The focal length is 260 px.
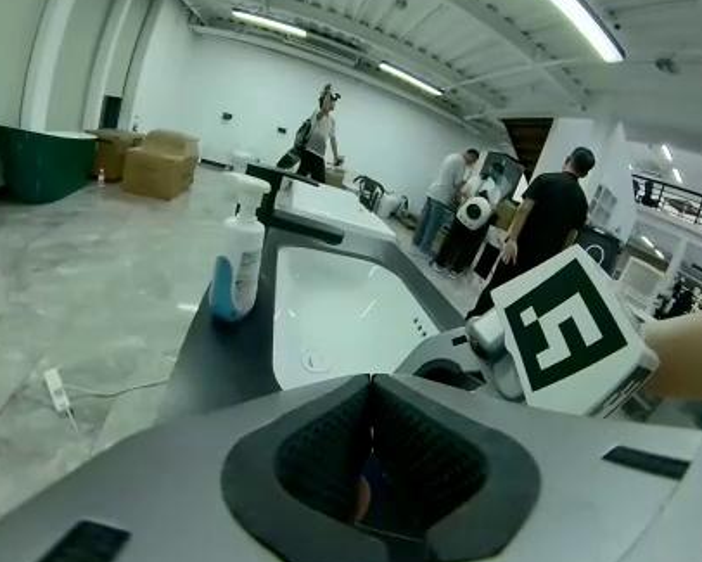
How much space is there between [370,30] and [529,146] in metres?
3.503

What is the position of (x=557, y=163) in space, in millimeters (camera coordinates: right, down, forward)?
(3056, -1683, 2961)

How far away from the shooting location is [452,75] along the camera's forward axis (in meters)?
3.417

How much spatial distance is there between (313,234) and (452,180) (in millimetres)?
3771

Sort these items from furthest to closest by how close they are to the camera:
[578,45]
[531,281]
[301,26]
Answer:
[301,26] → [578,45] → [531,281]

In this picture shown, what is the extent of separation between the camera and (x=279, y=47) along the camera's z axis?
11.856 ft

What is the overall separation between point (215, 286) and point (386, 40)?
4.673 meters

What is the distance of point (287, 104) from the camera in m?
4.278

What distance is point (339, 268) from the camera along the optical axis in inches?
26.75

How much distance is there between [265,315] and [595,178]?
14.314ft

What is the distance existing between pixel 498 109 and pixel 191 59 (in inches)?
234.01

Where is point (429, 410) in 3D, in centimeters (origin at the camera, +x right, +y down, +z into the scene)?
(2.5, 4.2, 7.9)

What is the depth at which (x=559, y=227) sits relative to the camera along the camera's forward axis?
147.9 cm

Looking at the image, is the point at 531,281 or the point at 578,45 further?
the point at 578,45

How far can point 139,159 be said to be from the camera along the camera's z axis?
2.230 metres

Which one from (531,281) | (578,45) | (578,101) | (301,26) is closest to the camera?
(531,281)

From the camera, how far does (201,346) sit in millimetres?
270

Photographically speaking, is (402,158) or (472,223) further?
(402,158)

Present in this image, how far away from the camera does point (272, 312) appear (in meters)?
0.372

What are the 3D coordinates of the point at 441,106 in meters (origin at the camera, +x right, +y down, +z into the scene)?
(1.888, -3.650, 4.561)

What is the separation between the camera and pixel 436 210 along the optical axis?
3.752 m

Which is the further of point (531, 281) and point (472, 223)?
point (472, 223)

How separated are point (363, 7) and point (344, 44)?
1.265 meters
